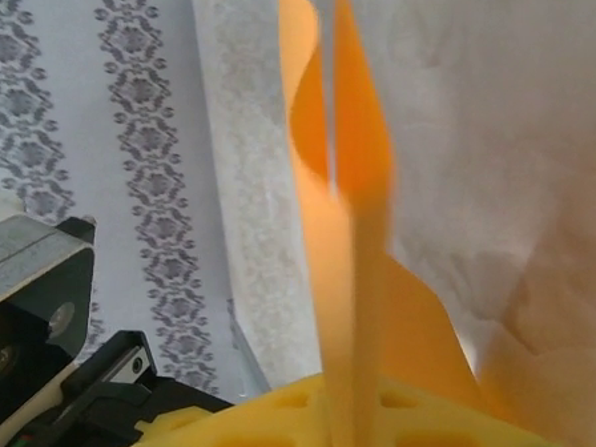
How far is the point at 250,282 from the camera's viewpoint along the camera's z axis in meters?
0.57

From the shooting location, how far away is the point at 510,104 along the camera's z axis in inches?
5.48

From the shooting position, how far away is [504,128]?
143 millimetres

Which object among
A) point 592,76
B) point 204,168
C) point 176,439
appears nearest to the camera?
point 176,439

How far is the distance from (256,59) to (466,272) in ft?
0.85

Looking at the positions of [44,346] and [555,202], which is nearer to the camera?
[555,202]

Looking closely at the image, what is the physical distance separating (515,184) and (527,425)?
7.7cm

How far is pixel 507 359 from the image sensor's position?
0.16 meters

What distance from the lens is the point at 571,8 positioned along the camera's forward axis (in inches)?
4.45

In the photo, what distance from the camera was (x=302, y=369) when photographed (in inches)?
16.75

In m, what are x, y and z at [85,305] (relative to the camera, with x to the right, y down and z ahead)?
(-0.064, 0.025, 0.165)

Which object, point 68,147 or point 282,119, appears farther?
point 68,147

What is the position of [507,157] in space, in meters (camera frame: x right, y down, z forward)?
(0.060, -0.019, 0.145)

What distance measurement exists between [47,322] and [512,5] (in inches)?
5.97

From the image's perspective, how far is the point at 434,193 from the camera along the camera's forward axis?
0.19m

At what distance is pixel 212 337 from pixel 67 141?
0.33 m

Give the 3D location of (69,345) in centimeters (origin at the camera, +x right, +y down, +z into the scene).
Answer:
(-7.0, 3.7, 16.9)

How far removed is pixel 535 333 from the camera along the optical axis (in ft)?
0.49

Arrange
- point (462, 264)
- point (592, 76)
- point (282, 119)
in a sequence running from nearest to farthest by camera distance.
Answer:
point (592, 76)
point (462, 264)
point (282, 119)

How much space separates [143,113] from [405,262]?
515mm

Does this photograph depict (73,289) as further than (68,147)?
No

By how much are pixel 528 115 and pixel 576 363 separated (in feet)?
0.22

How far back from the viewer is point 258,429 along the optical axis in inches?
2.86
